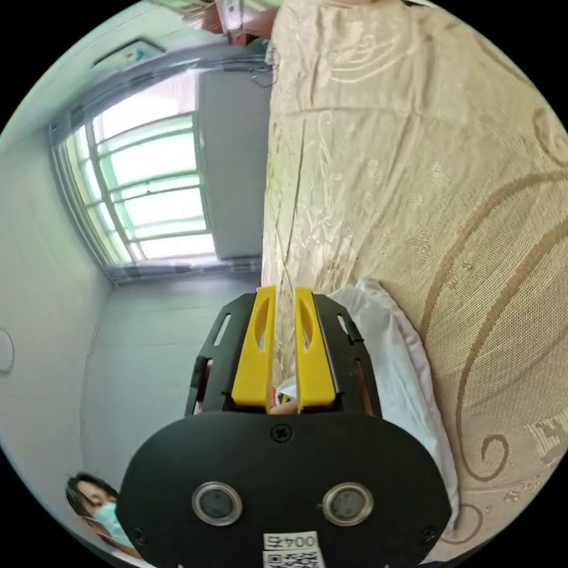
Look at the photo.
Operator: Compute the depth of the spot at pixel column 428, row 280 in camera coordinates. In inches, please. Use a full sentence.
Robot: From where the picture was taken, the spot at pixel column 428, row 280 is about 7.3 inches away.
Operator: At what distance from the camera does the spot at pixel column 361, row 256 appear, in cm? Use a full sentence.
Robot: In camera coordinates, the spot at pixel column 361, row 256 has a depth of 33.0 centimeters.
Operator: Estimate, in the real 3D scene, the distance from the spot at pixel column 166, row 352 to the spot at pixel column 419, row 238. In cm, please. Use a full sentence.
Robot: The spot at pixel column 166, row 352 and the spot at pixel column 419, row 238 sit about 337.1 centimeters from each other.
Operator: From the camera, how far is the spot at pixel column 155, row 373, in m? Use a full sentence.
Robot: The depth of the spot at pixel column 155, row 373 is 2.268 meters.
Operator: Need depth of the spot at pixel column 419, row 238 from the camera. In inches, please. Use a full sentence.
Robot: The spot at pixel column 419, row 238 sits 7.7 inches from the camera.
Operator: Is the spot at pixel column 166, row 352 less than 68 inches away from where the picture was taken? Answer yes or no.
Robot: No
